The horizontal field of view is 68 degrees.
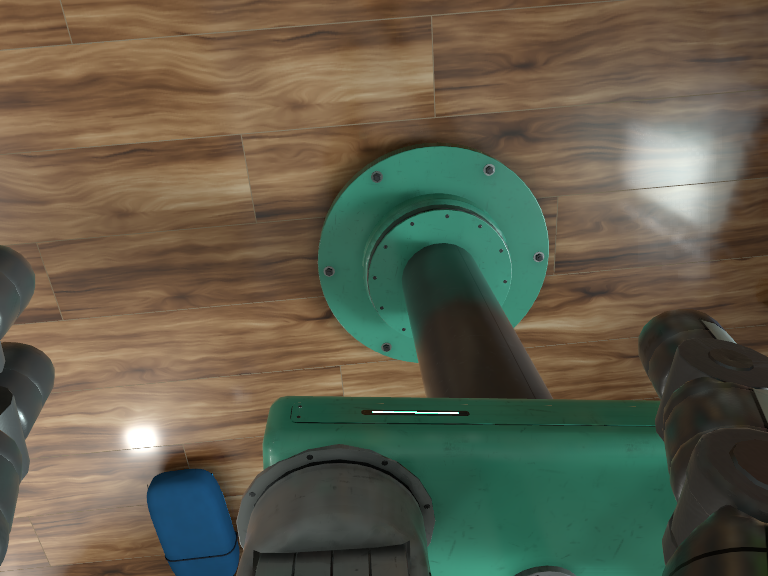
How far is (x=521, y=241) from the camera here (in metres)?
1.309

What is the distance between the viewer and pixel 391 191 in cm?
124.3

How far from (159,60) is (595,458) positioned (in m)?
1.096

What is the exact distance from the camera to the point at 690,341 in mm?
114

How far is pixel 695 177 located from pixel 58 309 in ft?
5.039

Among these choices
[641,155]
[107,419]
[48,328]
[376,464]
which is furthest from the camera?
[107,419]

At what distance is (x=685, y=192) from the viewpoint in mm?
1332

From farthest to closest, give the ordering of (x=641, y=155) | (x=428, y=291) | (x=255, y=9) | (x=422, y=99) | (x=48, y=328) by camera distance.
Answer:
(x=48, y=328) → (x=641, y=155) → (x=422, y=99) → (x=255, y=9) → (x=428, y=291)

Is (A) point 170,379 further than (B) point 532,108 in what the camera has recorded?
Yes

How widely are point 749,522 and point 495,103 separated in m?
1.248

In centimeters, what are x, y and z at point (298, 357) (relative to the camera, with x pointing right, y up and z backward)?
(-21.9, -17.8, -145.2)

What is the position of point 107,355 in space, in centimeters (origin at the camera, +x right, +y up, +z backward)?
(-69.1, -16.9, -141.7)

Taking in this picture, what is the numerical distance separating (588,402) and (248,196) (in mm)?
926

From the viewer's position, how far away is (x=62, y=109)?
117.8 cm

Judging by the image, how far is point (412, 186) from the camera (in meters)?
1.241

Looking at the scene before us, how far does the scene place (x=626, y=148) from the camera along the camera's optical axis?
1281mm

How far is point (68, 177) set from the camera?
1235mm

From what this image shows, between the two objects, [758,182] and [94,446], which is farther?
[94,446]

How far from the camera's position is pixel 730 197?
1.344 m

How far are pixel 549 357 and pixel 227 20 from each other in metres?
1.099

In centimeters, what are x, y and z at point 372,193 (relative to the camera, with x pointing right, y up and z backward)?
(-2.5, 20.7, -124.2)

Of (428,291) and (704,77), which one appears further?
(704,77)

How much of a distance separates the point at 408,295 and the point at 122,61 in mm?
747
